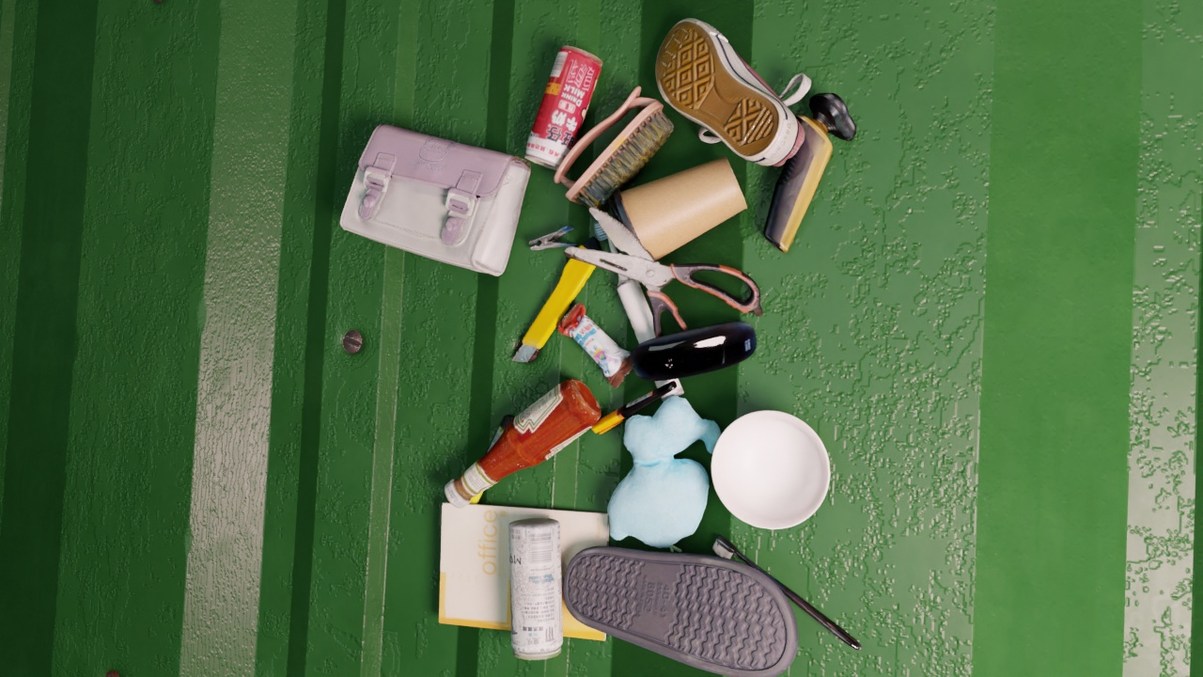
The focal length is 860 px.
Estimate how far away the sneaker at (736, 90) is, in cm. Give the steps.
Edge pixels: (655, 59), (803, 136)
Physical span across the line of sight: about 17.5 cm
Span in pixels = sqrt((803 - 655)^2 + (136 - 59)^2) = 167 px
Depth = focal length * physical span / span in pixels = 860 * 17.5 / 167 = 90.1 cm
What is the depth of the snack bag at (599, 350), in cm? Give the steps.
Edge pixels: (567, 312), (627, 374)
Physical span across the line of sight: about 10.0 cm
Span in pixels = sqrt((627 - 567)^2 + (374 - 312)^2) = 86 px
Depth = focal length * physical span / span in pixels = 860 * 10.0 / 86 = 100.0 cm
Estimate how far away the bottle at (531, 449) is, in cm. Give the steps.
Edge pixels: (447, 500), (592, 393)
Physical span across the line of sight: about 20.6 cm
Span in pixels = sqrt((592 - 447)^2 + (500 - 393)^2) = 180 px
Depth = focal length * physical span / span in pixels = 860 * 20.6 / 180 = 98.4 cm
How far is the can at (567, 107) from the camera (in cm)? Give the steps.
Edge pixels: (583, 49), (544, 166)
Physical span across the line of sight: about 14.2 cm
Span in pixels = sqrt((583 - 544)^2 + (166 - 49)^2) = 123 px
Depth = focal length * physical span / span in pixels = 860 * 14.2 / 123 = 99.3 cm
